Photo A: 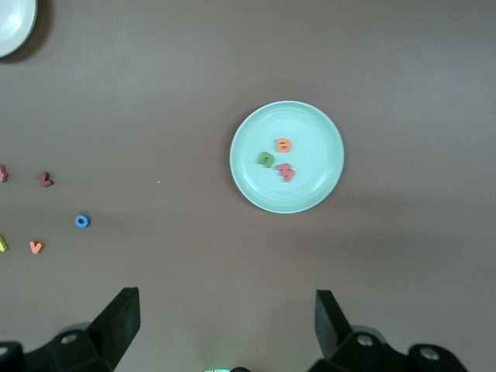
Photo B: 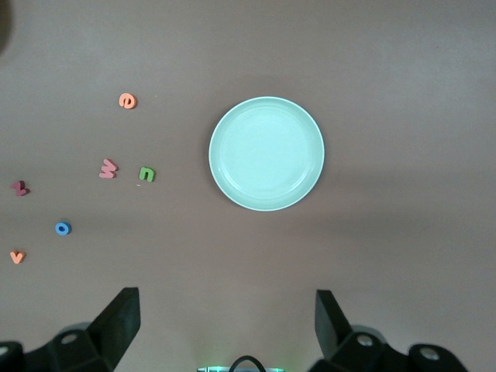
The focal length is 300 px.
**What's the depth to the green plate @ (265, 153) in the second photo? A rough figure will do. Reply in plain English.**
53 centimetres.

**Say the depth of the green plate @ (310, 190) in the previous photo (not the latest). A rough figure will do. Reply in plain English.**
About 55 centimetres from the camera.

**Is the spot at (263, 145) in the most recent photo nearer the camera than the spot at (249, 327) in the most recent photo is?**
Yep.

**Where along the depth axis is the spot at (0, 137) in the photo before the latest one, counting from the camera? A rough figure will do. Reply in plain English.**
The depth is 55 centimetres.

